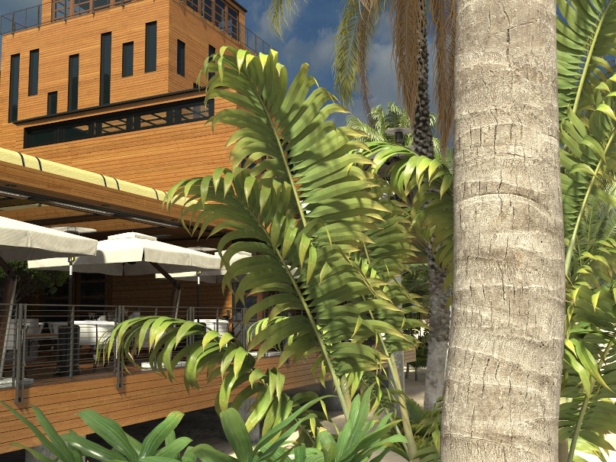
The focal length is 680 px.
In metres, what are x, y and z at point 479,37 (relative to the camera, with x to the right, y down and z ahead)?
(0.64, -0.72, 2.51)

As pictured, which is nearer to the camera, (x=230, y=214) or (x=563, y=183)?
(x=230, y=214)

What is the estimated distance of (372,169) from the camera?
12.3 feet

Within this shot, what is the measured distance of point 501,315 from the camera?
2.31 m

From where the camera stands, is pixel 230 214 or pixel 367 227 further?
pixel 367 227

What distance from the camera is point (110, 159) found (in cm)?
1979

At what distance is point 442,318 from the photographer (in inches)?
479

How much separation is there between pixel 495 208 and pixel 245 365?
1749mm

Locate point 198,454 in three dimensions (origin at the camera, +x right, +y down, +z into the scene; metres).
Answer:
(-0.36, 0.72, 2.19)

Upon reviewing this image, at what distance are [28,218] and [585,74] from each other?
13.3m

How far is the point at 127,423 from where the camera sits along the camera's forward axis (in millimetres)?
9690

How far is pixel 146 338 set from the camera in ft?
40.7

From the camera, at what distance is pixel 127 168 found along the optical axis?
19.5 meters

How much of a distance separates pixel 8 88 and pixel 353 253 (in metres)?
32.4

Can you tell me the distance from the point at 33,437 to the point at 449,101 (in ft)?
27.8

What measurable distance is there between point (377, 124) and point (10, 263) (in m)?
31.4

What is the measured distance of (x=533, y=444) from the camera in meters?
2.25

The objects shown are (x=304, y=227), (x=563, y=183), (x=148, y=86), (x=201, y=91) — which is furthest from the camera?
(x=148, y=86)

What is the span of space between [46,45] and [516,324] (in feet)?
113

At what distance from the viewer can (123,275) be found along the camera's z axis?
19109 millimetres

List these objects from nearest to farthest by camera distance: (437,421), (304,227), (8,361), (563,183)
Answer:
(304,227) → (563,183) → (437,421) → (8,361)

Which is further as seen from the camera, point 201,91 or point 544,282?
point 201,91

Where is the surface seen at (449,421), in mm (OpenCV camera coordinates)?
(500, 672, 2377)
